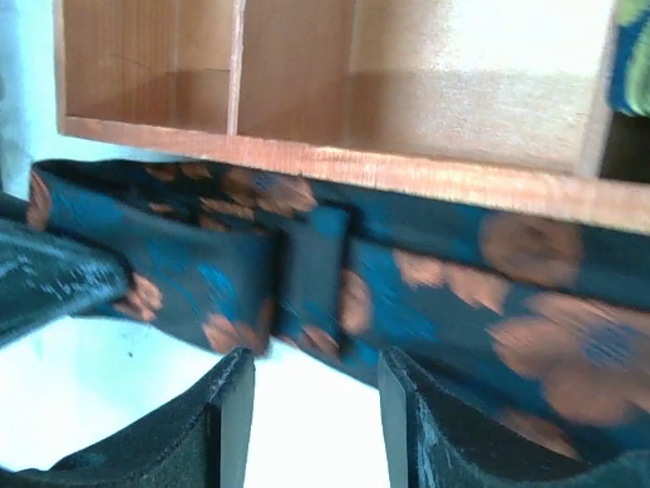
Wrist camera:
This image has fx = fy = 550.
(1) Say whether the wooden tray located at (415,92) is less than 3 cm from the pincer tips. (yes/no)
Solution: no
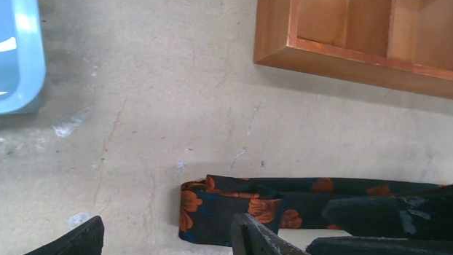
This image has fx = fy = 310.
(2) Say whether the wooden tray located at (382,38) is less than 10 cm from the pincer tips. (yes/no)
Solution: no
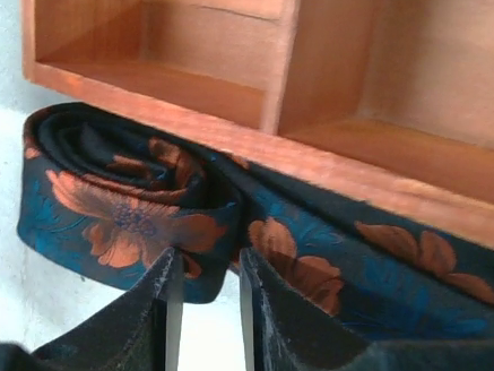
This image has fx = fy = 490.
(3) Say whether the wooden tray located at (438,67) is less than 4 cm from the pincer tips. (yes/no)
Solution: no
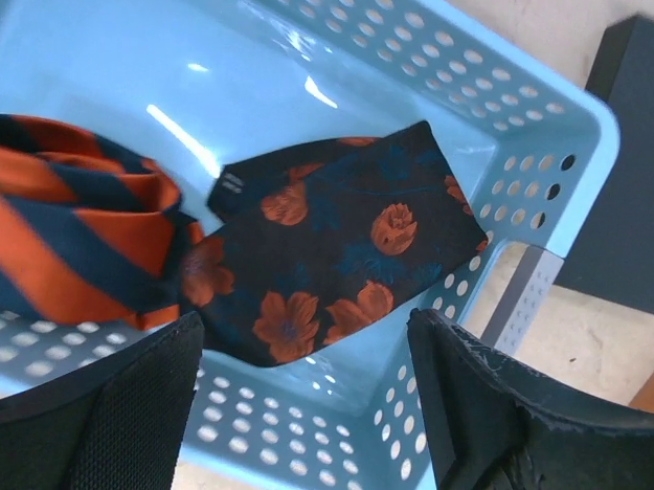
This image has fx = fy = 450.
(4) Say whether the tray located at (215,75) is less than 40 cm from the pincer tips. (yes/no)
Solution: yes
